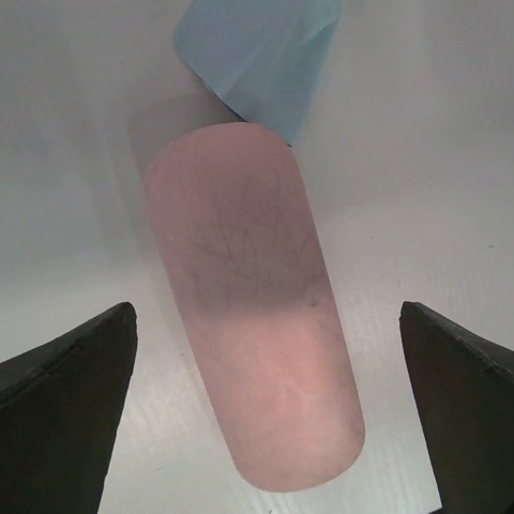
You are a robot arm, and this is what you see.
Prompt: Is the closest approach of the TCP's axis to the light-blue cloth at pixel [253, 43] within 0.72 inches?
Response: no

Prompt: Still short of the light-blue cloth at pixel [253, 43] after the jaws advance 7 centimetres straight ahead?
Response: yes

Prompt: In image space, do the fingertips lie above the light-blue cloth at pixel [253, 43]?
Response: no

